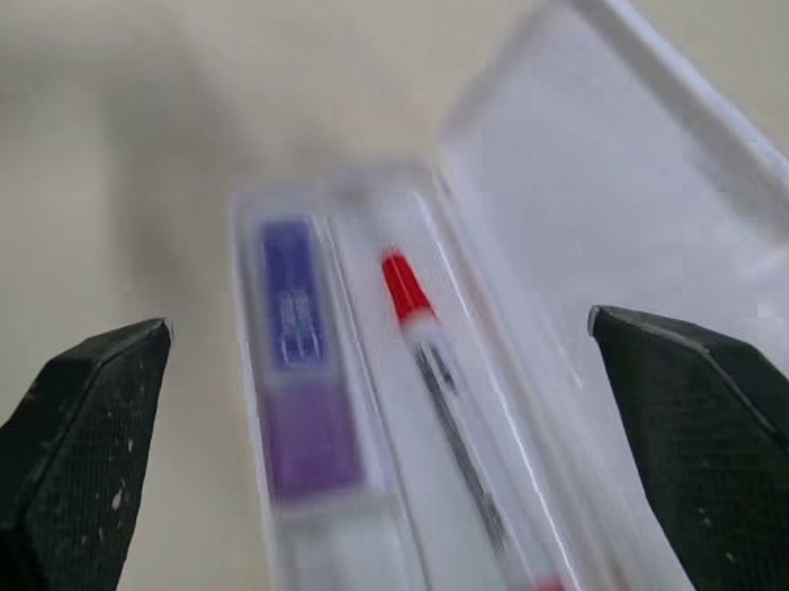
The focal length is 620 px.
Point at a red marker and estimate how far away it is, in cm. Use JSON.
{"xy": [528, 568], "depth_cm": 17.4}
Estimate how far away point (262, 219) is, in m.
0.261
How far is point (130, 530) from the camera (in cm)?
8.2
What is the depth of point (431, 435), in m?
0.205
